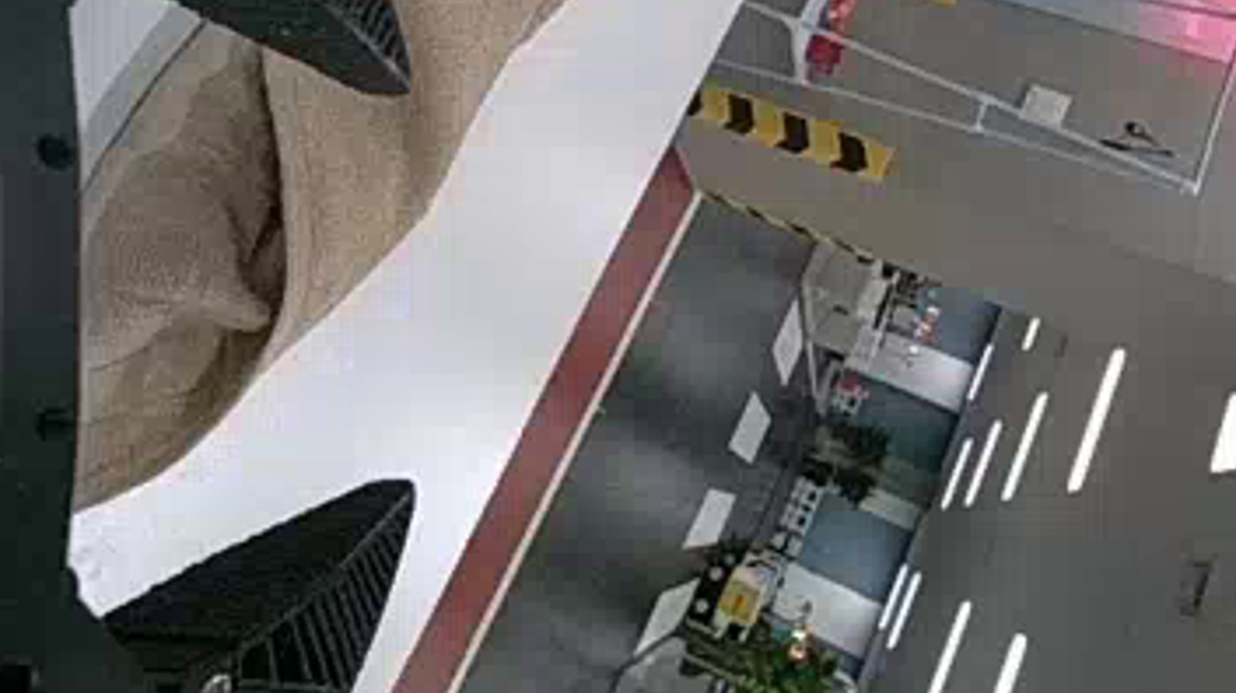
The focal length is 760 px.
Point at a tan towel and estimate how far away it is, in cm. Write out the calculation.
Position in the image: (267, 176)
Edges: (196, 36), (412, 225)
Apparent span = sqrt((412 - 196)**2 + (225 - 36)**2) = 287 px
True span ~ 10.2 cm
Depth = focal length * true span / apparent span = 760 * 10.2 / 287 = 27.0 cm
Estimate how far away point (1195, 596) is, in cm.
345.4
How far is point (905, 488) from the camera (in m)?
14.252
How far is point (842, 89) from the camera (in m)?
2.362
